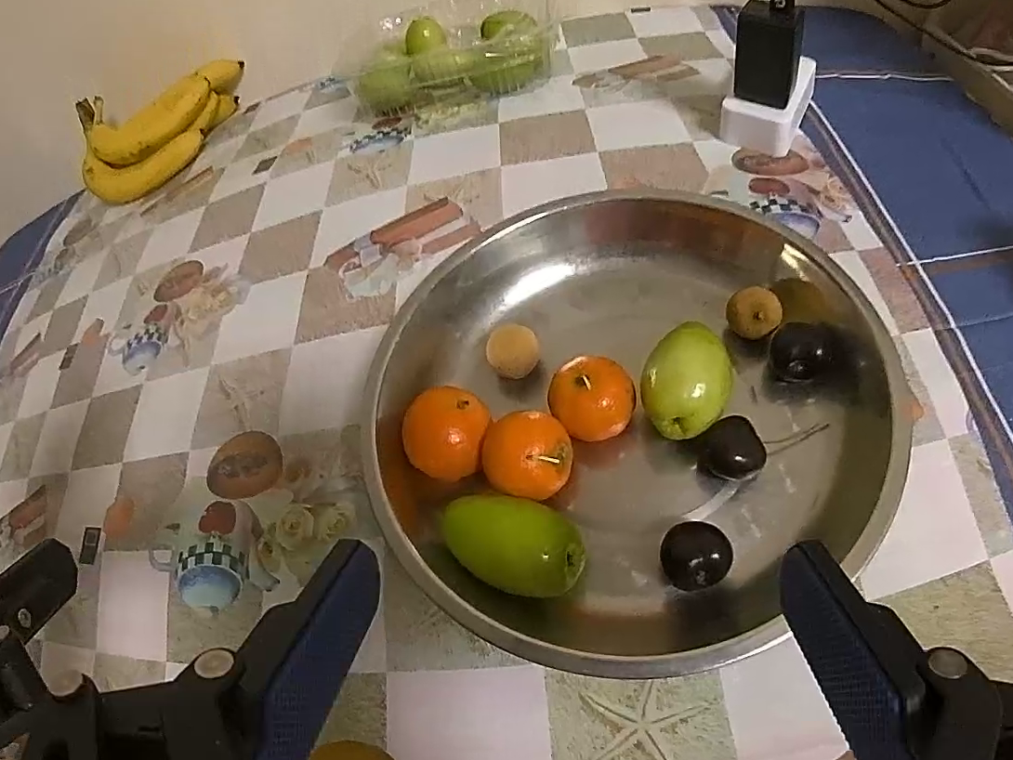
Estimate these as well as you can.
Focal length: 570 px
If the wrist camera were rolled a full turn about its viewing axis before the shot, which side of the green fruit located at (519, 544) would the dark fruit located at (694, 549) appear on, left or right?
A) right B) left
A
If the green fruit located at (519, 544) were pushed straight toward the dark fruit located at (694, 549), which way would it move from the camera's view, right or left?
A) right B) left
A
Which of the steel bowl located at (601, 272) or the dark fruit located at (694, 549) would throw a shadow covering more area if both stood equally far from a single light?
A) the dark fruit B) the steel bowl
B
